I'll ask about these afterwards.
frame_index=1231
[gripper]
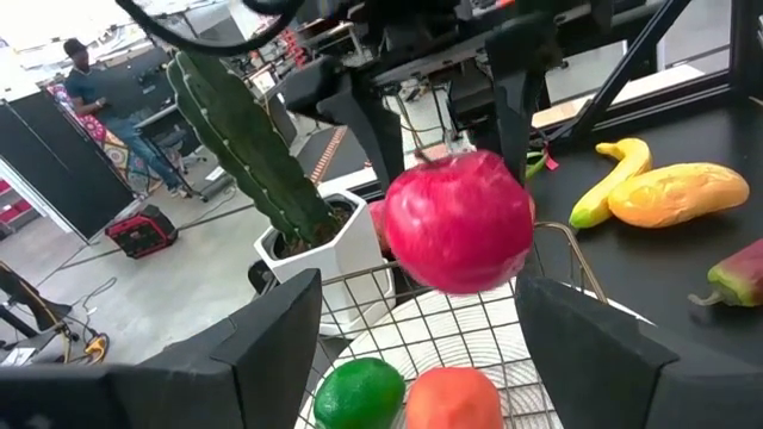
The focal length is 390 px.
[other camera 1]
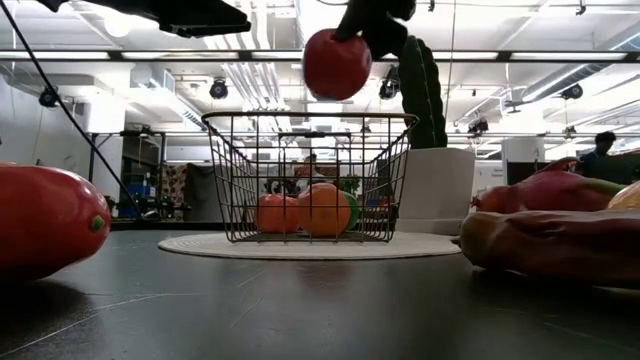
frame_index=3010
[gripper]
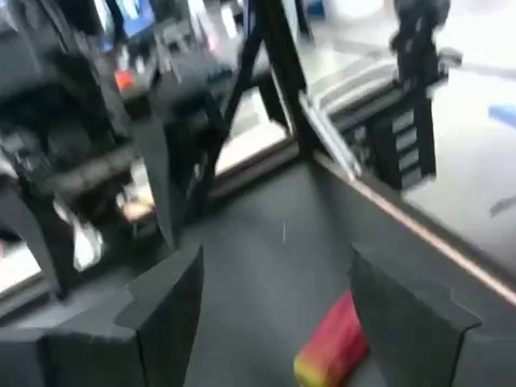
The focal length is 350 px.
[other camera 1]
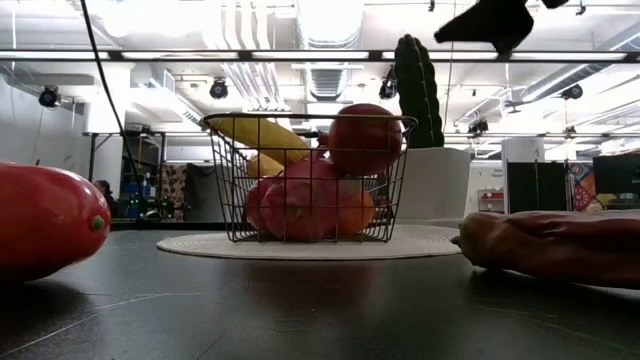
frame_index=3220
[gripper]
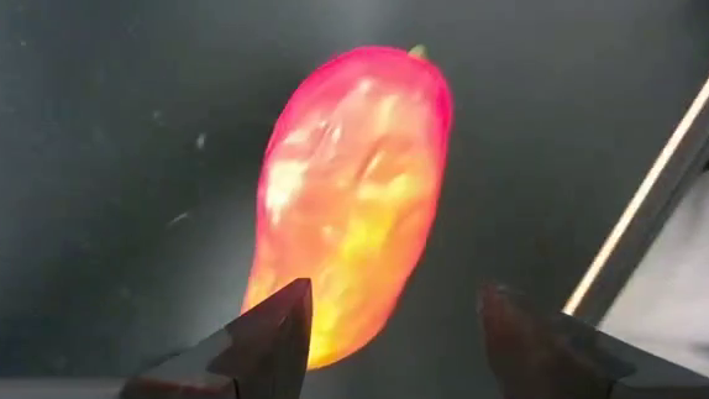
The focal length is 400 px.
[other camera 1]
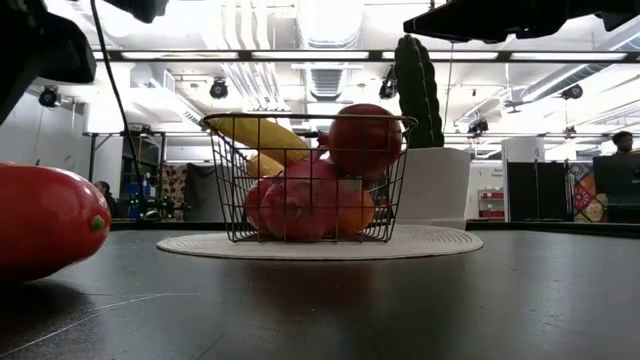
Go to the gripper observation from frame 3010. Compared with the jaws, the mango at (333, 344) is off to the right.
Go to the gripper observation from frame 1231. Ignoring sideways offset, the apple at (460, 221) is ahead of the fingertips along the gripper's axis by 0.066 m.
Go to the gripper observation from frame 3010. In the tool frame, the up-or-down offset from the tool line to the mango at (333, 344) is 0.159 m down.
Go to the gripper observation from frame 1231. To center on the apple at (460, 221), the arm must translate right.
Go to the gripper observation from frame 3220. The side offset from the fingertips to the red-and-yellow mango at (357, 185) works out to 0.011 m to the left.
